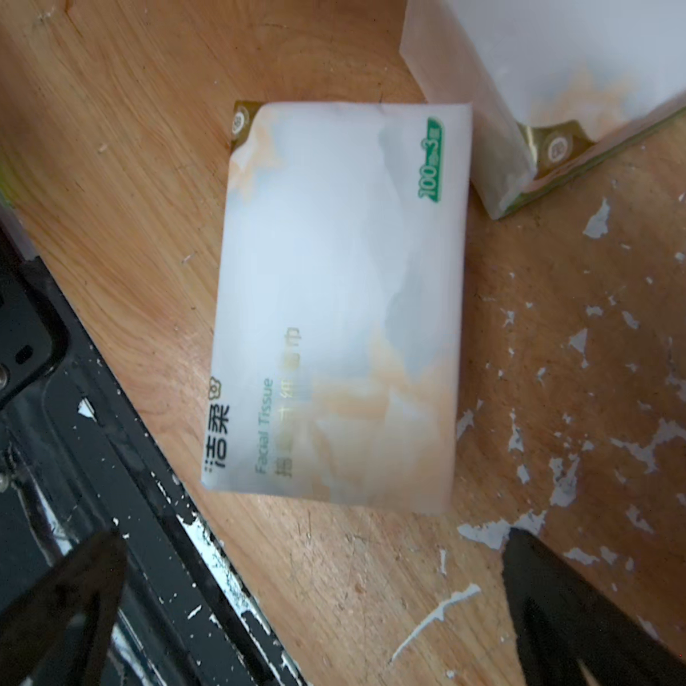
- From this photo, how wide is the white tissue box at pixel (335,349) (centimetres)? Roughly is fine. Tell me briefly.
- Approximately 8 cm.
